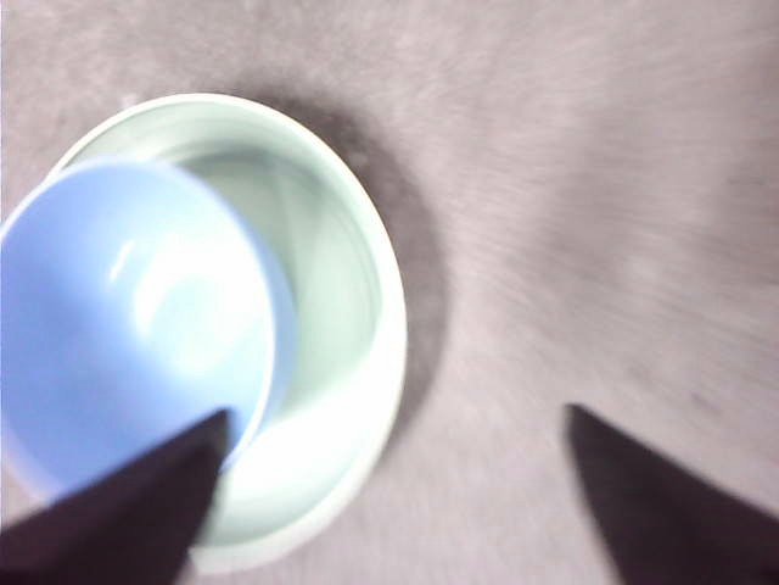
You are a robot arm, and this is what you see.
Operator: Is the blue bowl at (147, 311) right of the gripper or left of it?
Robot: Pretty sure it's left.
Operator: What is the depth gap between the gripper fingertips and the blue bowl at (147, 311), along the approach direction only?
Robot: Close to 4.7 inches.
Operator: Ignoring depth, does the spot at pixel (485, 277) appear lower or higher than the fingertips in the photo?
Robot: In the photo, the spot at pixel (485, 277) appears higher than the fingertips.
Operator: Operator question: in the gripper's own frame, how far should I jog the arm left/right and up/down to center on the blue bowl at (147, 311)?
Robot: Go 4.4 inches left and 1.0 inches down.
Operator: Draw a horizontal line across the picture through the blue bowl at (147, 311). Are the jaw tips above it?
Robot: No.
